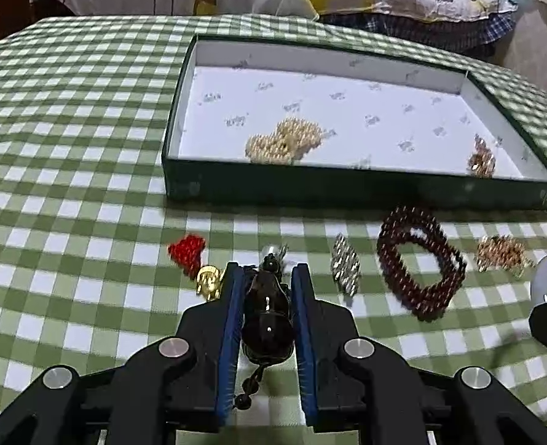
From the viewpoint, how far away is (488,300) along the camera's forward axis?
21.4cm

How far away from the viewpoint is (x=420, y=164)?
0.30 meters

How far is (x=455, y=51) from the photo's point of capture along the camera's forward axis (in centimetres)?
113.3

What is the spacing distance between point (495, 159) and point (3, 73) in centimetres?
53.9

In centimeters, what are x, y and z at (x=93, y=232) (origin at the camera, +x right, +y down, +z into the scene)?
(-10.8, 0.8, 21.1)

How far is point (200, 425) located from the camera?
0.07 meters

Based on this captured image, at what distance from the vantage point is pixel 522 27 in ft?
4.31

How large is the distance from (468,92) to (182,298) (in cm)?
40.0

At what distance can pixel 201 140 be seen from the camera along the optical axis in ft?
0.92

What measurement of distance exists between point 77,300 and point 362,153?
0.23 metres

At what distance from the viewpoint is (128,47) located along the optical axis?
0.39 meters

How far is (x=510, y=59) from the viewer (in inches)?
56.76

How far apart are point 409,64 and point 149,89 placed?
0.29 meters

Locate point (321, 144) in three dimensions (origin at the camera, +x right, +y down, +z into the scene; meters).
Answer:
(0.039, -0.062, 0.299)

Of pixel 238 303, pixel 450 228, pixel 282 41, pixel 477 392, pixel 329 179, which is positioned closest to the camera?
pixel 477 392

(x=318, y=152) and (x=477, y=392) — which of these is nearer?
(x=477, y=392)

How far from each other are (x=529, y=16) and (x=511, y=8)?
0.394 ft

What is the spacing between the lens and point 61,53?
0.37m

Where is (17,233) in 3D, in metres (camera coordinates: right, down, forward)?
(-0.160, 0.011, 0.198)

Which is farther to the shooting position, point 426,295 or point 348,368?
point 426,295

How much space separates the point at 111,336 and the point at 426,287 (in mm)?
176

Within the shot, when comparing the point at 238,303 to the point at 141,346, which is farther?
the point at 141,346

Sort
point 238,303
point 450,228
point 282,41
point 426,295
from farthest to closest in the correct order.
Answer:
point 282,41 > point 450,228 > point 426,295 > point 238,303
